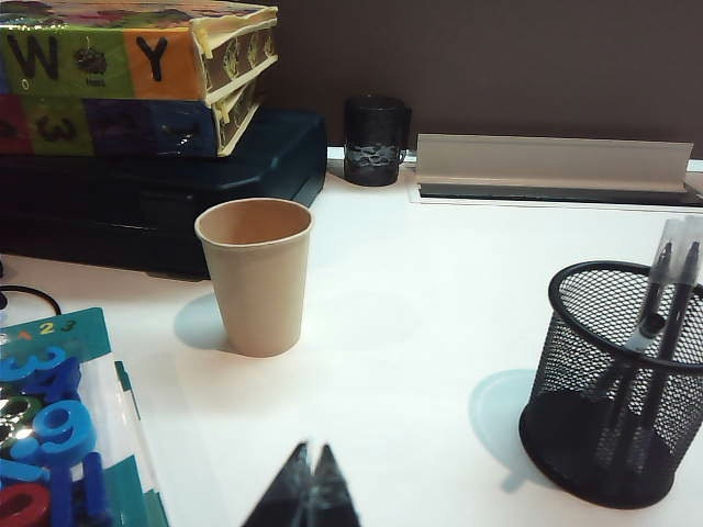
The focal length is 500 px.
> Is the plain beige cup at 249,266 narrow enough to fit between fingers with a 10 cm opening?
Yep.
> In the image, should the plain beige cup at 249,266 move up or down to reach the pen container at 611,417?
Down.
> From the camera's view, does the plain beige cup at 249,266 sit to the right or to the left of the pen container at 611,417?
Left.
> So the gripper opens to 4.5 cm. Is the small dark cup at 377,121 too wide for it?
Yep.
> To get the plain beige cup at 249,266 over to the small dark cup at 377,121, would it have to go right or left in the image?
Right.
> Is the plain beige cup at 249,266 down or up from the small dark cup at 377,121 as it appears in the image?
Down.
